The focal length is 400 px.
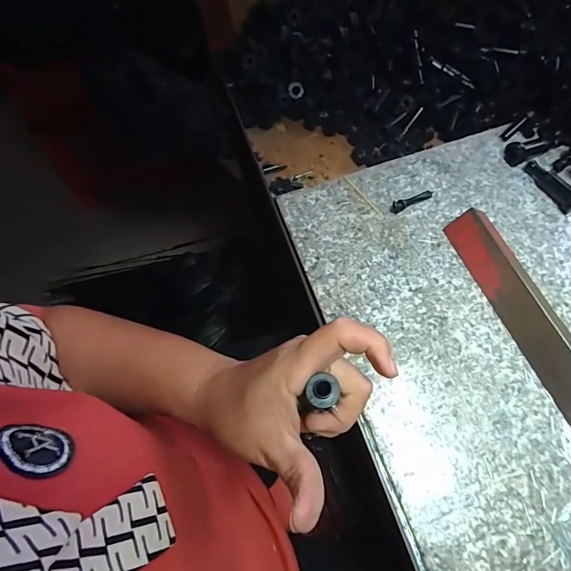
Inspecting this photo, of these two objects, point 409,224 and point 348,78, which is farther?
point 348,78

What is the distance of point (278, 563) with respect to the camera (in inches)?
15.09

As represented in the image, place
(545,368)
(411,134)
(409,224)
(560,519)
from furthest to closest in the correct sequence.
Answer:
(411,134) → (409,224) → (545,368) → (560,519)

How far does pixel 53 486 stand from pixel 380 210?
329 millimetres

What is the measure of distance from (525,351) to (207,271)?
1002mm

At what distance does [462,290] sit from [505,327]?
4.9cm

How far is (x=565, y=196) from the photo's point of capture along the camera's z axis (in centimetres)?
36.6

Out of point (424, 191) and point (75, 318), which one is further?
point (424, 191)

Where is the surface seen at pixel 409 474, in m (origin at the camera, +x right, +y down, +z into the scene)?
(0.098, 0.145, 0.304)

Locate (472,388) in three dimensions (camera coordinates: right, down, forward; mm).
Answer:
(160, 86, 322)

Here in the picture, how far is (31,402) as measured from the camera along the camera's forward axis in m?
0.25

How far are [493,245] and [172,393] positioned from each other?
30.0 cm

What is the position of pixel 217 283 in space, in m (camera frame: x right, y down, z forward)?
(-0.185, -0.012, 1.188)

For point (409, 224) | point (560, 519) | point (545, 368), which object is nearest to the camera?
point (560, 519)

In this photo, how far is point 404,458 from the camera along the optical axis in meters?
0.31

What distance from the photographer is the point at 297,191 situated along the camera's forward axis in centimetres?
41.5

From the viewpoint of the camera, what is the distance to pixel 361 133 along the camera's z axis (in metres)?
0.46

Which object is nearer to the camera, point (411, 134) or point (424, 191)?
point (424, 191)

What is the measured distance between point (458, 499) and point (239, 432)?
185mm

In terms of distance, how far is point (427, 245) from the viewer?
14.83 inches

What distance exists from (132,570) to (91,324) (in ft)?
0.59

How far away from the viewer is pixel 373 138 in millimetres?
454

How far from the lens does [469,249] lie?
1.193ft
